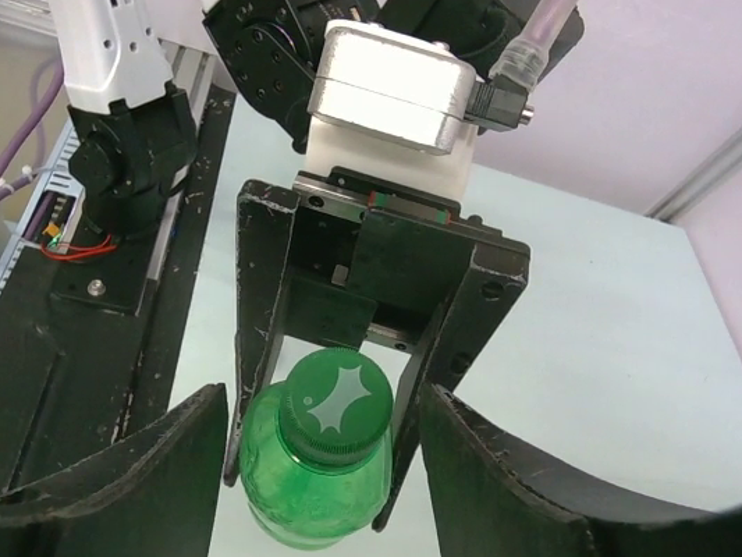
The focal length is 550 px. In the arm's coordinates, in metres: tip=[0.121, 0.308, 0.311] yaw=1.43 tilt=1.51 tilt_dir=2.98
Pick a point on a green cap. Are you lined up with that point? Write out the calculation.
Green cap: at (337, 403)
Where the gripper would land, going straight down: (322, 394)
Gap right in the picture ≈ 0.003 m
Gap up in the picture ≈ -0.006 m
Picture right, in the arm's axes = (cos(yaw), sin(yaw)) = (cos(1.43), sin(1.43)) = (0.140, 0.990)
Picture up, in the arm's axes = (-sin(yaw), cos(yaw)) = (-0.990, 0.140)
Move = gap right × picture right + gap up × picture up = 0.003 × (0.140, 0.990) + (-0.006) × (-0.990, 0.140) = (0.006, 0.002) m
Target = tip + move = (0.121, 0.308) + (0.006, 0.002) = (0.127, 0.310) m
Distance to move = √(0.006² + 0.002²) = 0.006 m
Lined up (within 0.02 m)? 0.006 < 0.02, so yes
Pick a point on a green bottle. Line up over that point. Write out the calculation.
Green bottle: at (315, 451)
Where the gripper would land, going straight down: (322, 394)
Gap right in the picture ≈ -0.001 m
Gap up in the picture ≈ -0.016 m
Picture right, in the arm's axes = (cos(yaw), sin(yaw)) = (cos(1.43), sin(1.43)) = (0.140, 0.990)
Picture up, in the arm's axes = (-sin(yaw), cos(yaw)) = (-0.990, 0.140)
Move = gap right × picture right + gap up × picture up = -0.001 × (0.140, 0.990) + (-0.016) × (-0.990, 0.140) = (0.016, -0.003) m
Target = tip + move = (0.121, 0.308) + (0.016, -0.003) = (0.137, 0.305) m
Distance to move = √(0.016² + (-0.003)²) = 0.016 m
Lined up before the move (within 0.02 m)? 0.016 < 0.02, so yes
